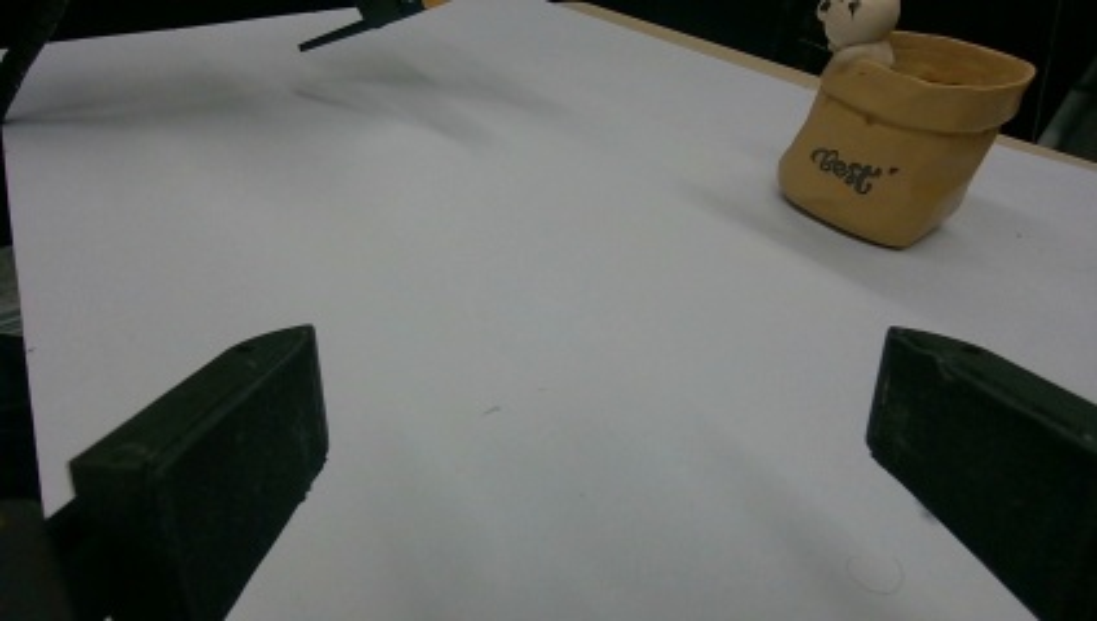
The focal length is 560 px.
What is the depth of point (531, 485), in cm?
16.6
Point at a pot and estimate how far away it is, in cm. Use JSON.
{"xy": [896, 135], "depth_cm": 23.7}
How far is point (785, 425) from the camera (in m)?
0.185
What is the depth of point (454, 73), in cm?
44.3
